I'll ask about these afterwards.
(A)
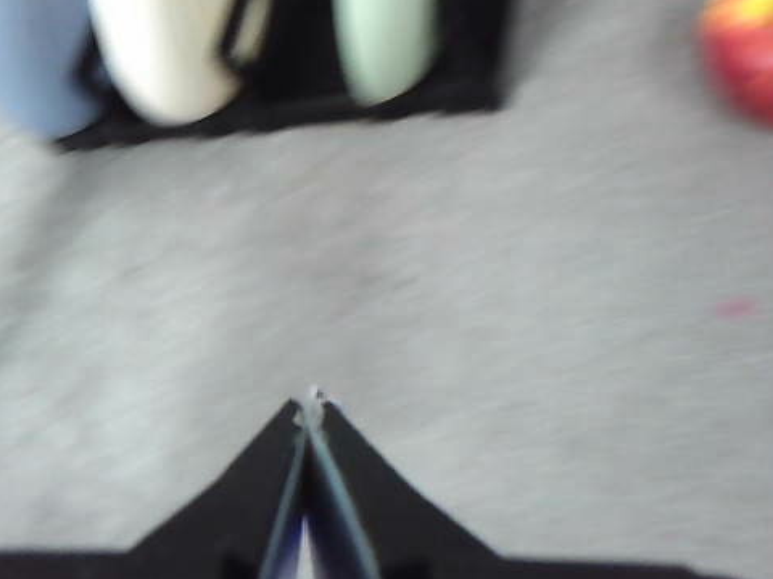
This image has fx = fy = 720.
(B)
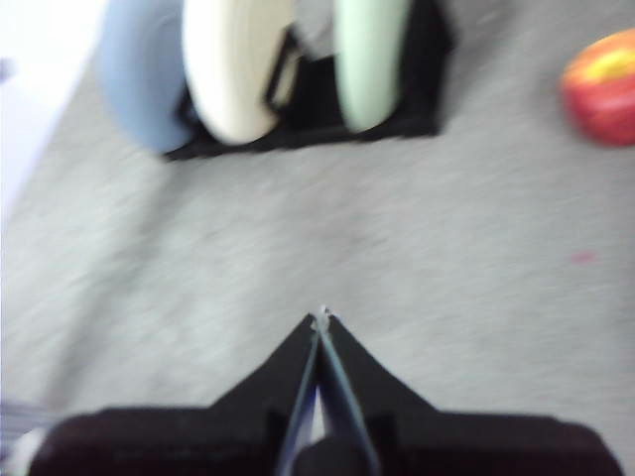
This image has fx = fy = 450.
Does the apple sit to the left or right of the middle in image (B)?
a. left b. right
b

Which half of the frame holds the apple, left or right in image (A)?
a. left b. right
b

